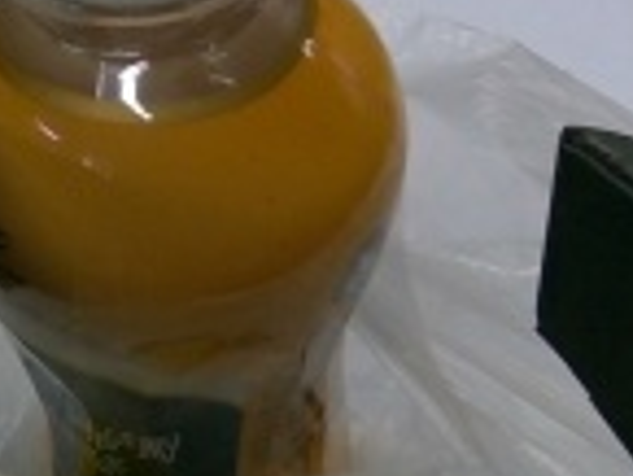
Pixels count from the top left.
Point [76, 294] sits 9.9 cm from the camera.
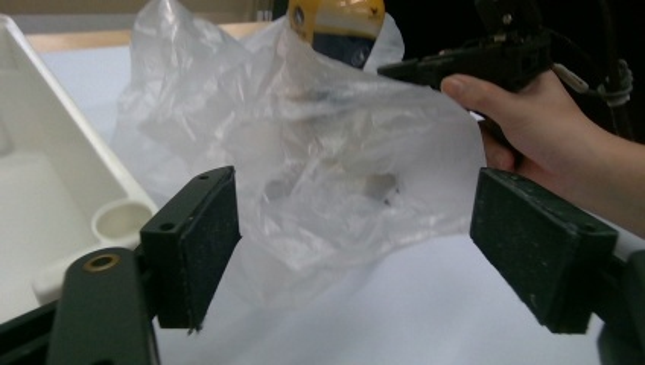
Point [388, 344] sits 17.1 cm from the camera.
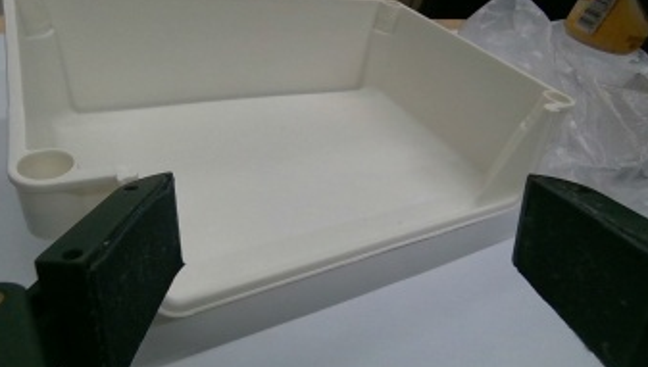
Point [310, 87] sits 37.5 cm from the camera.
